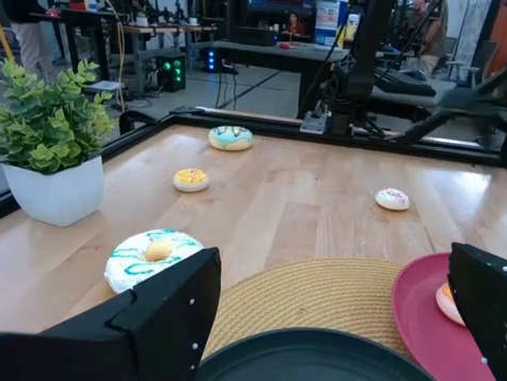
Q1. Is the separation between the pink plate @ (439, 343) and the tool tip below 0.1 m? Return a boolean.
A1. False

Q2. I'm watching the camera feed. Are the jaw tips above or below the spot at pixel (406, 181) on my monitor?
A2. Below

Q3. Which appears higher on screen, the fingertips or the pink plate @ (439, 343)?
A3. The fingertips

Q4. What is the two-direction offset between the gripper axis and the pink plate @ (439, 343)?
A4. Right by 0.104 m, then down by 0.155 m

